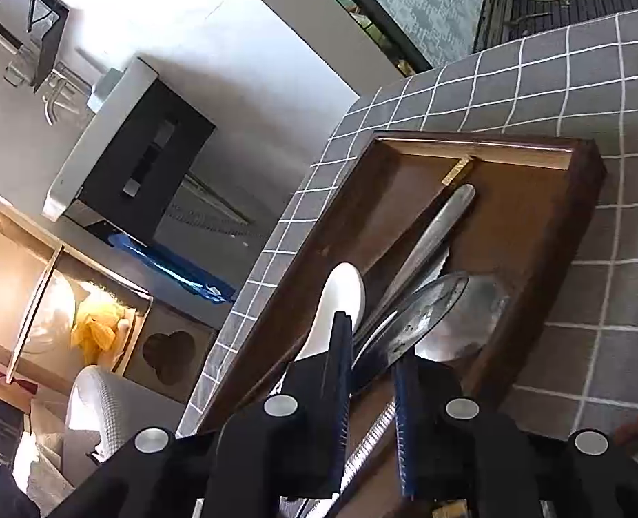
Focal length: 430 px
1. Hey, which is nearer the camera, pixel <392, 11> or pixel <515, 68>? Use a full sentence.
Of pixel <515, 68> and pixel <392, 11>, the one nearer the lens is pixel <515, 68>.
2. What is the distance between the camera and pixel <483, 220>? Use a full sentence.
The range from the camera to pixel <483, 220> is 0.218m.
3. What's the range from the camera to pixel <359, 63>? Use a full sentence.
Pixel <359, 63> is at a depth of 0.678m.
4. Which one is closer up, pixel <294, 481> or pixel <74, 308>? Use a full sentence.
Between pixel <74, 308> and pixel <294, 481>, the nearer to the camera turns out to be pixel <294, 481>.
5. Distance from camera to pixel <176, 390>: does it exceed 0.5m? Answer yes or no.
Yes.
